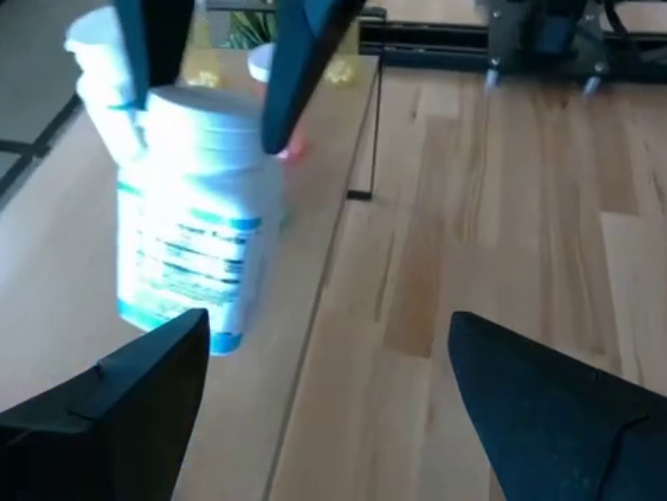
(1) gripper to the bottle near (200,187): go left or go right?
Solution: left
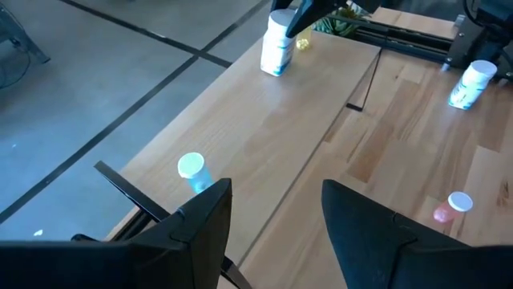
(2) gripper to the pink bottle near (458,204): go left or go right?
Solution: right
